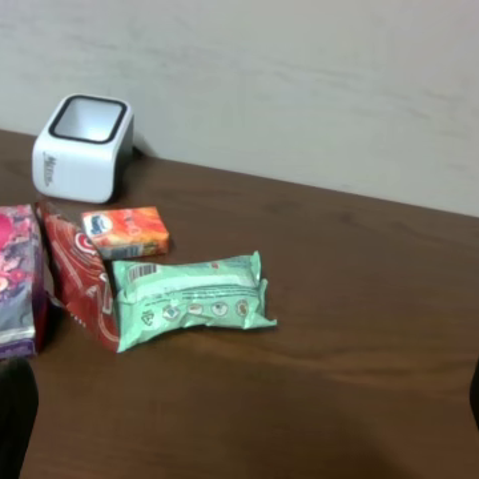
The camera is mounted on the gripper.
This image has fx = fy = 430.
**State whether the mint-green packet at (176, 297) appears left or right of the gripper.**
I'm going with left.

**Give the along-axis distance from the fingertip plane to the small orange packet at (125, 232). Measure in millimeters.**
Around 286 mm forward.

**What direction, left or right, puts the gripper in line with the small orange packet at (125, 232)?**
Left, no doubt.

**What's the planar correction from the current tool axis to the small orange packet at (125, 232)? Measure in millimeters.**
You'd move 112 mm left and 87 mm down.

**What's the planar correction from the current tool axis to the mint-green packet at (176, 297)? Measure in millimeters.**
Go 54 mm left and 102 mm down.

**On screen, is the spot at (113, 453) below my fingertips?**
Yes.

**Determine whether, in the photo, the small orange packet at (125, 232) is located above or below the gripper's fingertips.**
In the photo, the small orange packet at (125, 232) is above the gripper's fingertips.

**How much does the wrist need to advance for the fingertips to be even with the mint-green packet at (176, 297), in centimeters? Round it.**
Still 20 cm.

